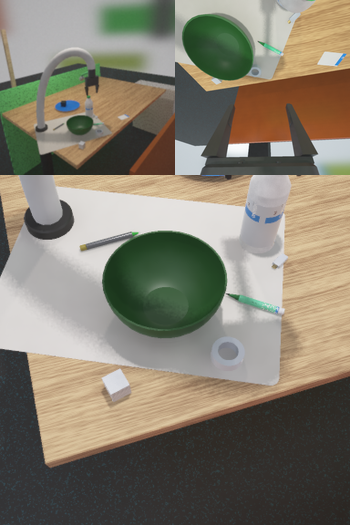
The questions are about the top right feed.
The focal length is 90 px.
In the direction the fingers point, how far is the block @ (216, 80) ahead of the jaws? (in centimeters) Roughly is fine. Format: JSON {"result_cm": 23}
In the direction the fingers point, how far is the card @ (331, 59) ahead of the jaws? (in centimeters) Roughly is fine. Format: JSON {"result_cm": 25}
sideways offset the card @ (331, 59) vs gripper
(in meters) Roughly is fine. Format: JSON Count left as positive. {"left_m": -0.27}
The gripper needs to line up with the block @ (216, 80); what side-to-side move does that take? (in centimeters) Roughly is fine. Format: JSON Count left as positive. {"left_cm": 20}
